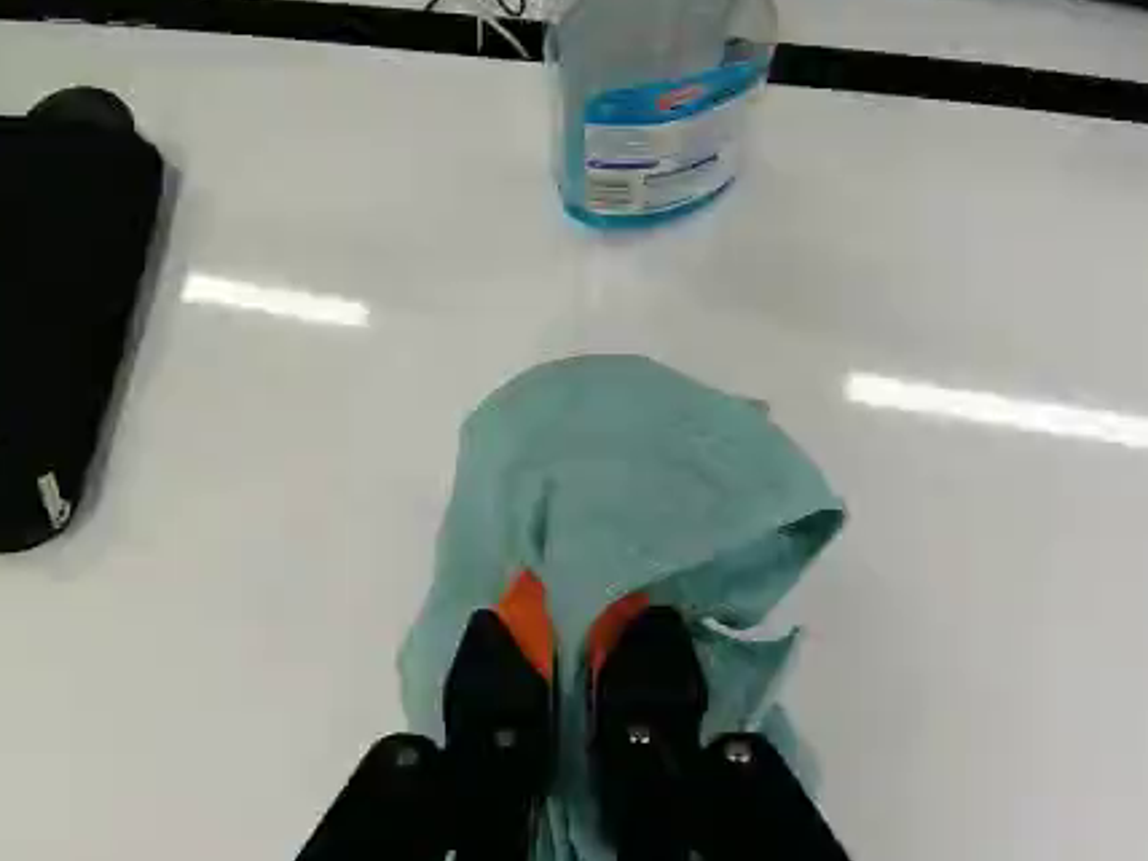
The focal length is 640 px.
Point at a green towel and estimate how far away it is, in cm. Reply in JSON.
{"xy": [615, 478], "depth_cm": 14.3}
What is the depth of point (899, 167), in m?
0.40
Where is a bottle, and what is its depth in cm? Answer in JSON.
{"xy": [663, 22], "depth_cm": 26.8}
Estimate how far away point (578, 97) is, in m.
0.30
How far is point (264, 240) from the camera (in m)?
0.39
